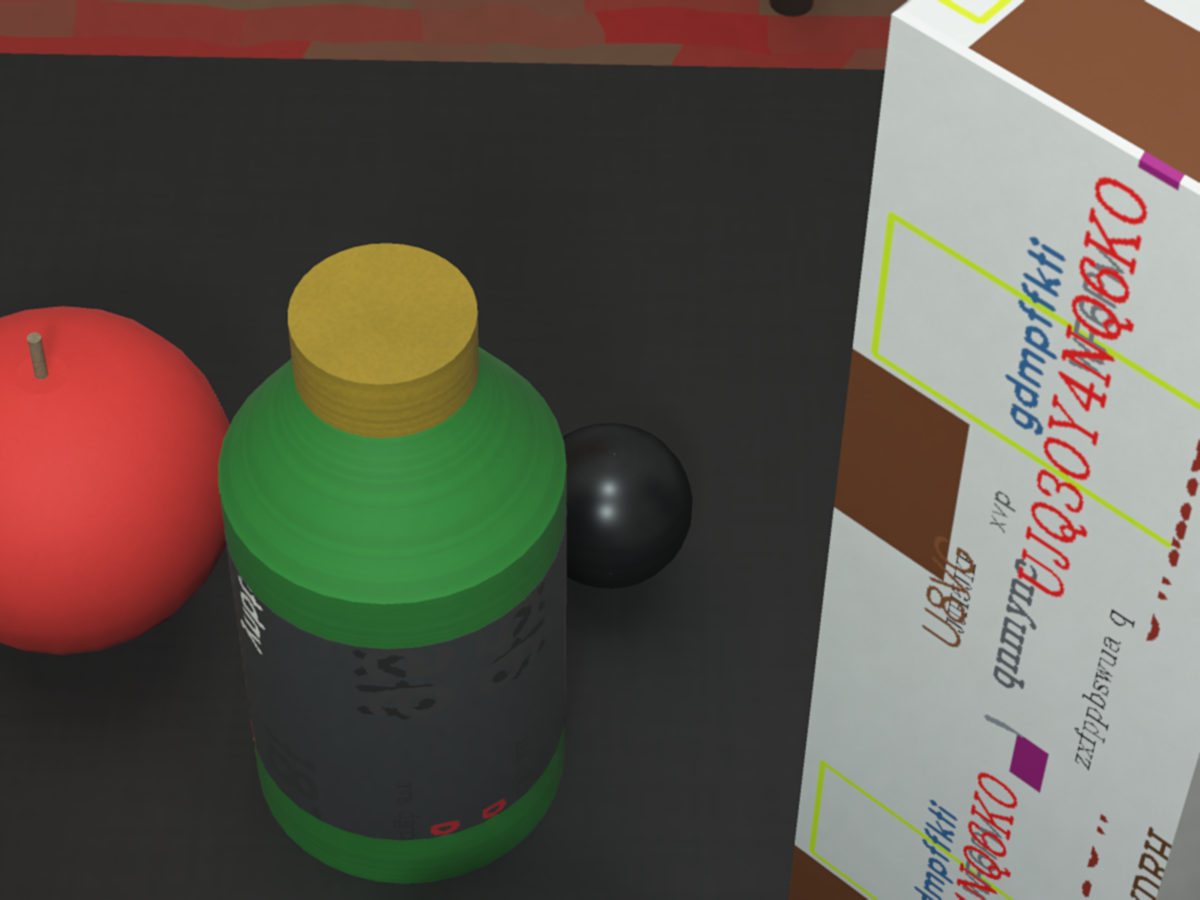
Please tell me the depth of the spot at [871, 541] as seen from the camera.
~456mm
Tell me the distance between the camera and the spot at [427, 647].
~496mm
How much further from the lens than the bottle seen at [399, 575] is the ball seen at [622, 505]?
~88mm
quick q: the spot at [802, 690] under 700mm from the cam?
Yes
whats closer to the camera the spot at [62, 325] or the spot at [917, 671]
The spot at [917, 671]
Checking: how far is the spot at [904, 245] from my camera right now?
~407mm
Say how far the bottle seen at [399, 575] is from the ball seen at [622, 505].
~96mm
